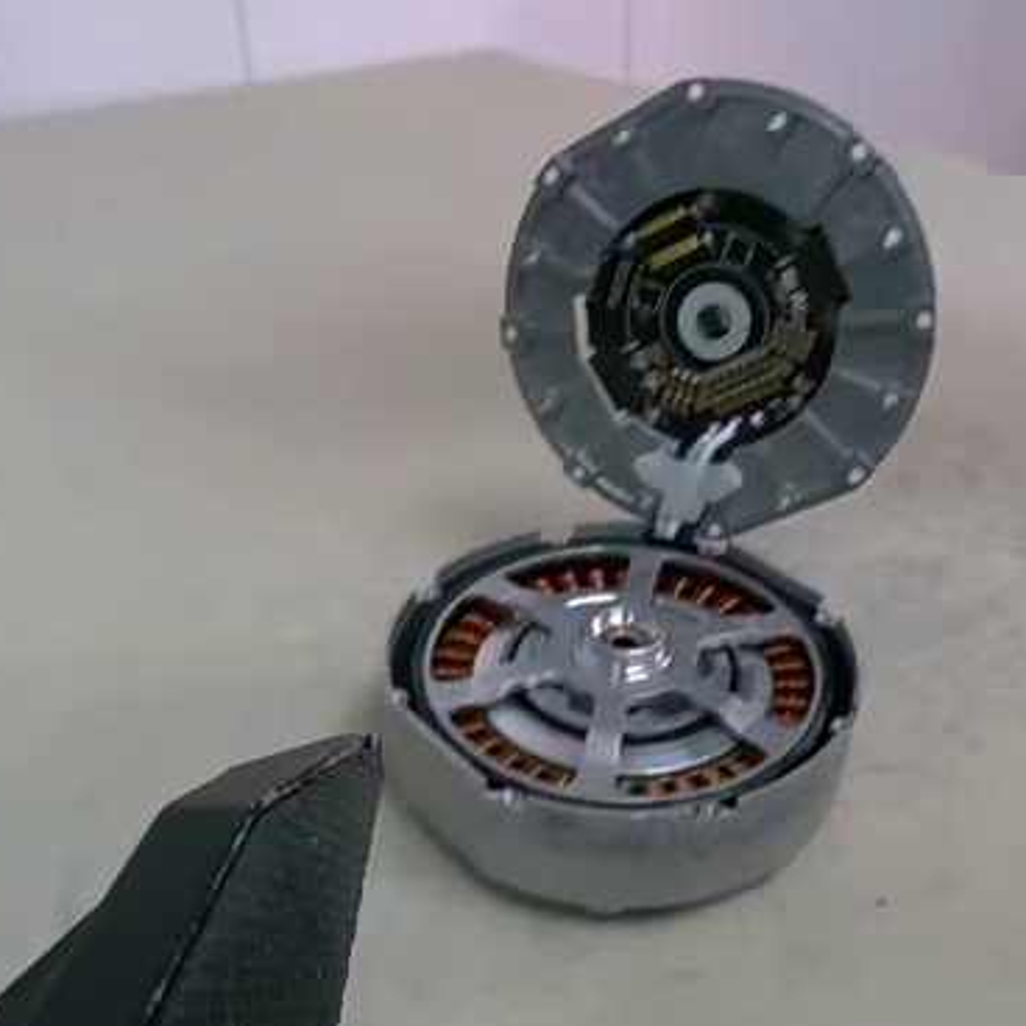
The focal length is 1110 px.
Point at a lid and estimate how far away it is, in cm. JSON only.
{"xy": [720, 319], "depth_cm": 23.1}
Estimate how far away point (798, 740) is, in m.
0.208
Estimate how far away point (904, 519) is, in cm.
32.3
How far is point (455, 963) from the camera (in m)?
0.195
